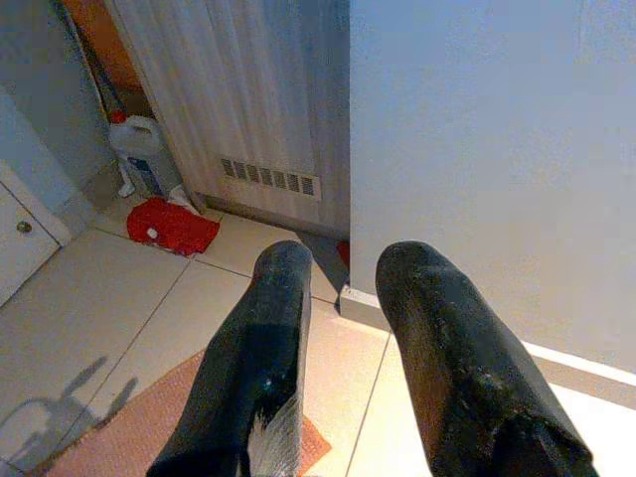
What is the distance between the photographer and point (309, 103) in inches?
28.98

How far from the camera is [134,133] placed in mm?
1037

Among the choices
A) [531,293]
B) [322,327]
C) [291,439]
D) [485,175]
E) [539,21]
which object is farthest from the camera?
[322,327]

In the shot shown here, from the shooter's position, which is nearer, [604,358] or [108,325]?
[604,358]

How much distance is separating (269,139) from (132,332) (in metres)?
0.54

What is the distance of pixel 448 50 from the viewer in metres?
0.42

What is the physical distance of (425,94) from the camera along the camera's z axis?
1.522 ft

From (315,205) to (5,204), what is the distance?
2.438ft

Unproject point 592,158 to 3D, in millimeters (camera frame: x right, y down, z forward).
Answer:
(298, -86, 438)

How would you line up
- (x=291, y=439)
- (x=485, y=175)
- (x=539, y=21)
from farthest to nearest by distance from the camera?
1. (x=485, y=175)
2. (x=539, y=21)
3. (x=291, y=439)

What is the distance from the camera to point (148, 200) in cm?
114.6

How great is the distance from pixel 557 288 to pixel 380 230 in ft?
0.92

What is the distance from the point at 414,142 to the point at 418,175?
54 mm

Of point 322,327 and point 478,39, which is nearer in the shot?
point 478,39

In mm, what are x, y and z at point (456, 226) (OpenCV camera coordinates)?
(202, -16, 592)

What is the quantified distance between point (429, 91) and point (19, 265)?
1091 millimetres

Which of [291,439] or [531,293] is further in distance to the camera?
[531,293]

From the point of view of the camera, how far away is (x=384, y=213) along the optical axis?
0.64 m

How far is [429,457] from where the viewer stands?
0.235ft

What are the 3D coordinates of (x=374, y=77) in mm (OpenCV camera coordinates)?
(65, -188, 474)

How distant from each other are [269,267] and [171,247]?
103.0 centimetres

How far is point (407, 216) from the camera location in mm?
620

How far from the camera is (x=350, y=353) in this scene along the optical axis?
84.4 centimetres
